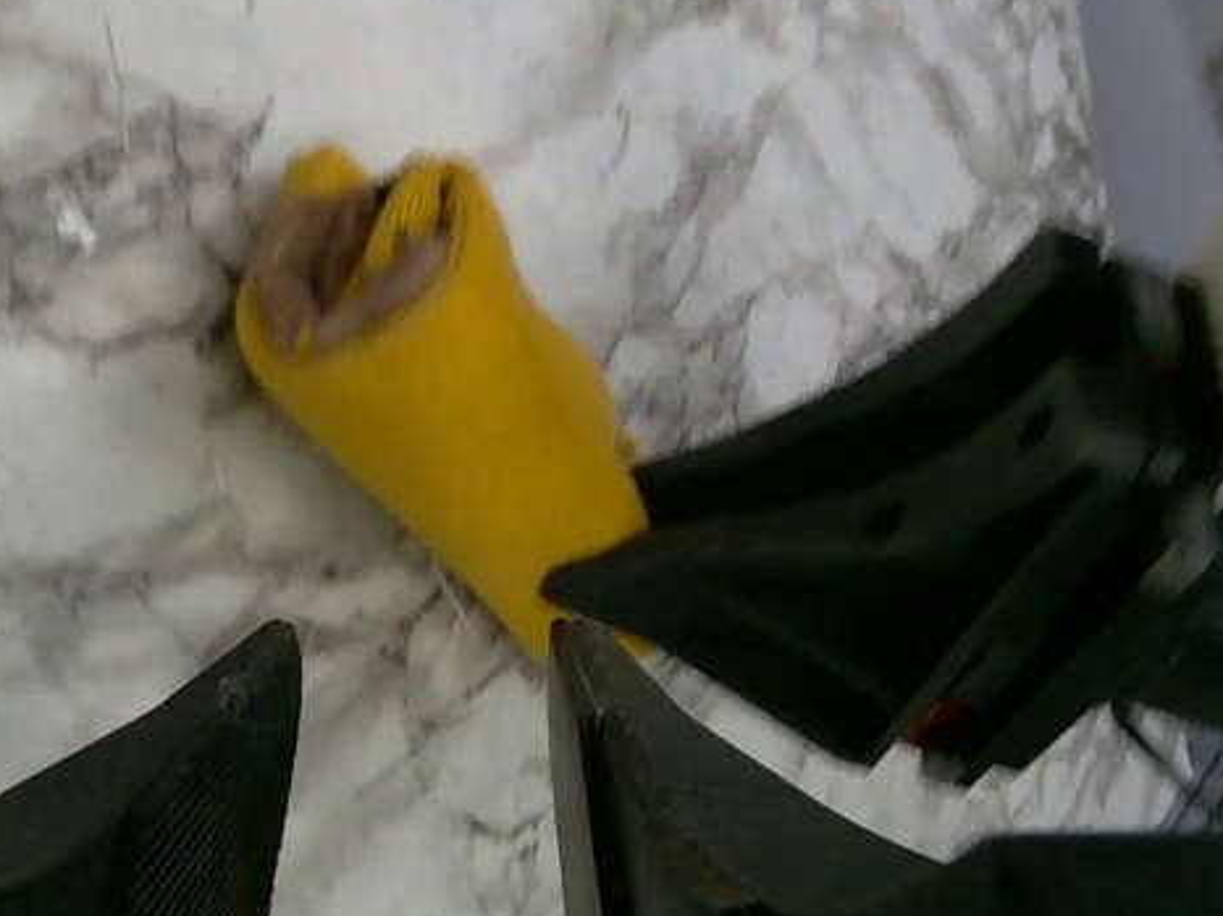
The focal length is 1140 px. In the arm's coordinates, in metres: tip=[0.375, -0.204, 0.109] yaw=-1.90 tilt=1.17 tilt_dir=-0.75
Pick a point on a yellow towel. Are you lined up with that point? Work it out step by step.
Yellow towel: pixel (455, 408)
Going straight down, the gripper lands at: (84, 643)
Gap right in the picture ~ 0.042 m
Gap up in the picture ~ 0.043 m
Picture right, in the arm's axes = (cos(yaw), sin(yaw)) = (cos(-1.90), sin(-1.90)) = (-0.323, -0.946)
Picture up, in the arm's axes = (-sin(yaw), cos(yaw)) = (0.946, -0.323)
Move = gap right * picture right + gap up * picture up = 0.042 * (-0.323, -0.946) + 0.043 * (0.946, -0.323) = (0.027, -0.054) m
Target = tip + move = (0.375, -0.204) + (0.027, -0.054) = (0.402, -0.258) m
Distance to move = sqrt(0.027**2 + (-0.054)**2) = 0.060 m
Lined up (within 0.02 m)? 0.060 >= 0.02, so no
